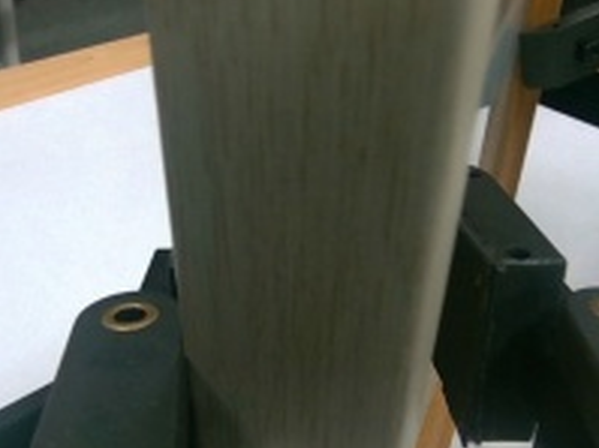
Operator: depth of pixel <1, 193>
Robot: 376 millimetres
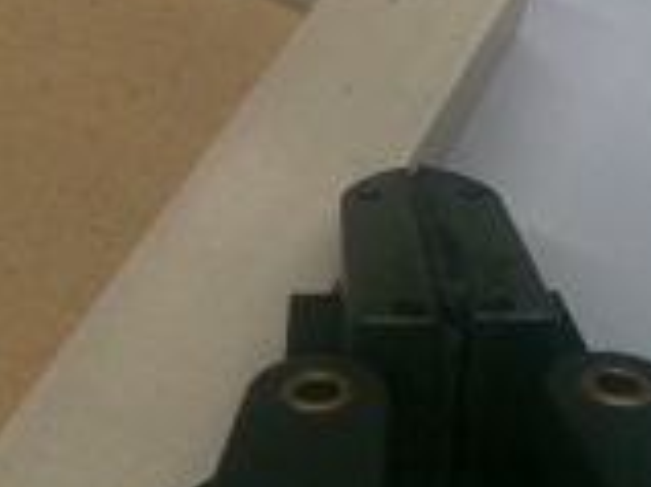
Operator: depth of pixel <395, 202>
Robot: 96 millimetres
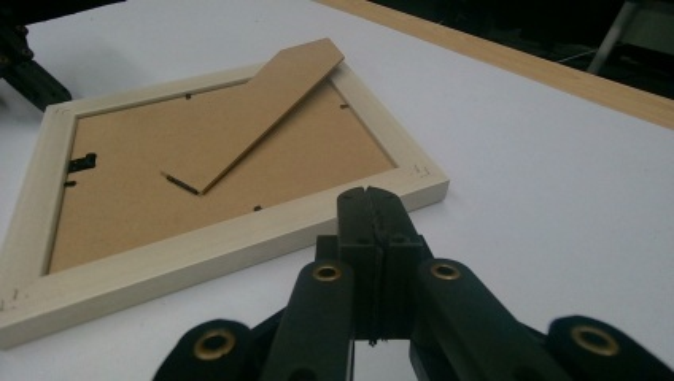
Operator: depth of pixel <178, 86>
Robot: 304 millimetres
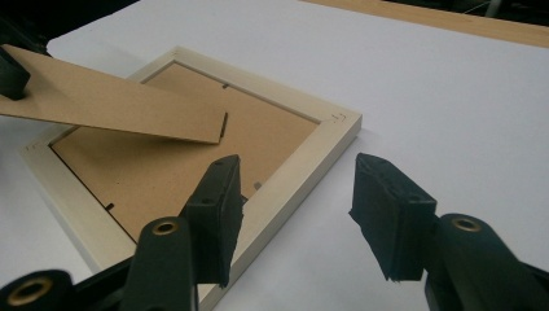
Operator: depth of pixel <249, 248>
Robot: 168 millimetres
